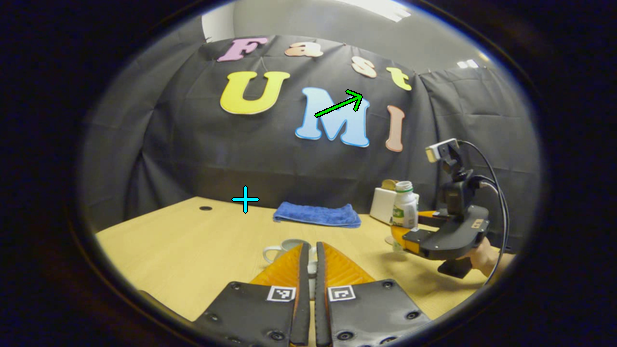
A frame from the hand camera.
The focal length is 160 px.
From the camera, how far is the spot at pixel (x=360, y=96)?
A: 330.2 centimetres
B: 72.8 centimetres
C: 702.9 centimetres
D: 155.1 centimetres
B: 72.8 centimetres
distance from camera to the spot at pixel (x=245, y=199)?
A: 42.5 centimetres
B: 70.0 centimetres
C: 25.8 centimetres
B: 70.0 centimetres
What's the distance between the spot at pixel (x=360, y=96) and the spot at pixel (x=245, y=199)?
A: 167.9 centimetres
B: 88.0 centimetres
B: 88.0 centimetres
